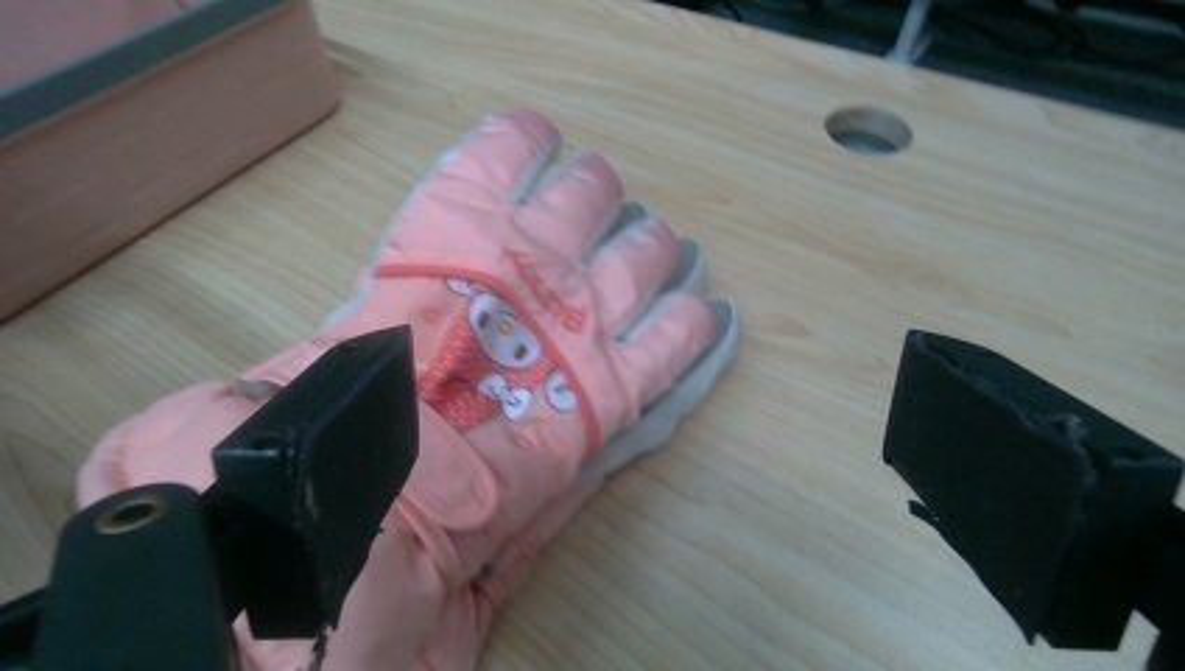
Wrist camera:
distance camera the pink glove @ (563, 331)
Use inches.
around 7.1 inches
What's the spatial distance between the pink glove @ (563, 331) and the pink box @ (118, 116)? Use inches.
around 10.2 inches
